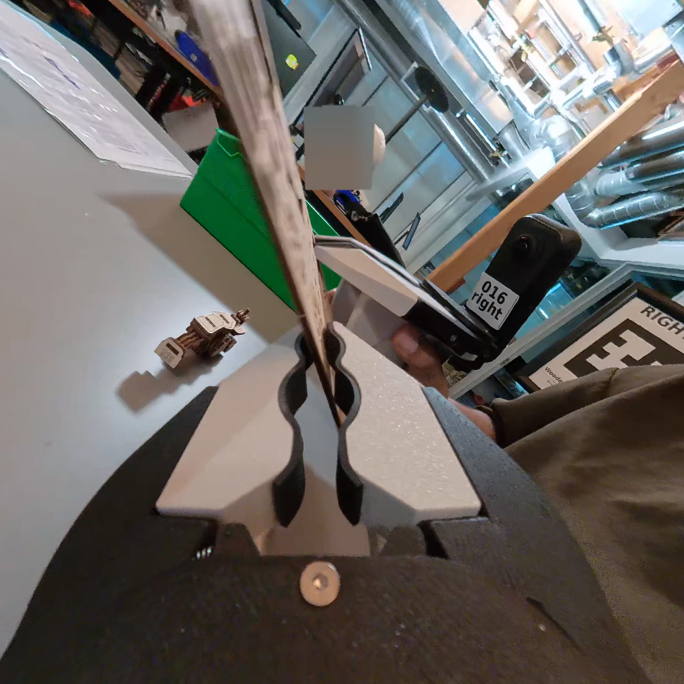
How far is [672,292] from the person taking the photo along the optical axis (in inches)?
129.95

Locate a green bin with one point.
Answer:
(228, 214)

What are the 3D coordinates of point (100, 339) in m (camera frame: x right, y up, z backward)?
(-0.147, 0.001, -0.196)

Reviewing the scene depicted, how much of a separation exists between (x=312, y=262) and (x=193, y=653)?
112 millimetres

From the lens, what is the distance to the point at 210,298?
0.331 meters

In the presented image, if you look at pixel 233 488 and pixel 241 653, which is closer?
pixel 241 653

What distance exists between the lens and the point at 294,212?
0.305ft

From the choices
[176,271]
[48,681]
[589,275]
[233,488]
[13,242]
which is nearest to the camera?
[48,681]

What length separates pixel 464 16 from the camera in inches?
148.57

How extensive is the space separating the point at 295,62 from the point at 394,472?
651.4 cm

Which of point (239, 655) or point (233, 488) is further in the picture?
point (233, 488)

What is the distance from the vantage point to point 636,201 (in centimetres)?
310.1

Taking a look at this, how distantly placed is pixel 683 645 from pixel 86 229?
0.455 metres

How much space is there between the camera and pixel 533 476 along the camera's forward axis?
31.2 centimetres

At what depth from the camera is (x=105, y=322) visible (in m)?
0.208

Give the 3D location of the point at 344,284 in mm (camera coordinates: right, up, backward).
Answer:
(0, 37, -221)

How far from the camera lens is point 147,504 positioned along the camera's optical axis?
0.062 meters

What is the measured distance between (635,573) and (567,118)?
170.21 inches
